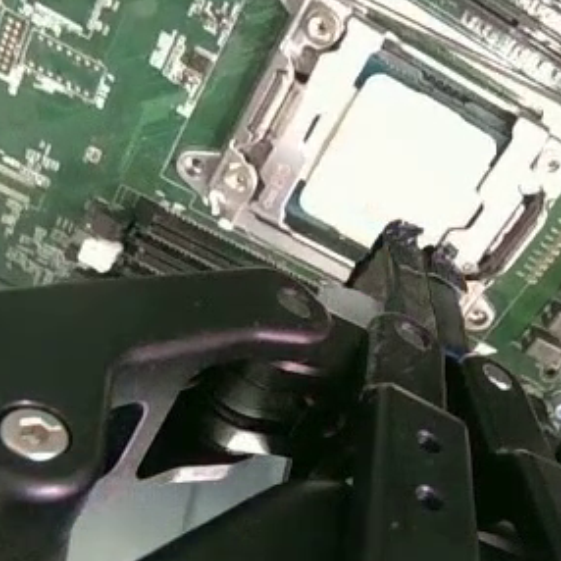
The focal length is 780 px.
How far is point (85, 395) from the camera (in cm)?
7.6
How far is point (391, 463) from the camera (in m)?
0.084
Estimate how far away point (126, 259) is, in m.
0.219
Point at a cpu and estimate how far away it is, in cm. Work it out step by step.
Pixel: (403, 152)
Edges: (359, 242), (439, 103)
Size in pixels = √((439 − 359)² + (242 − 103)²) = 160 px
Physical size ≈ 4.3 cm
Depth = focal length × physical size / size in pixels = 780 × 4.3 / 160 = 21.0 cm
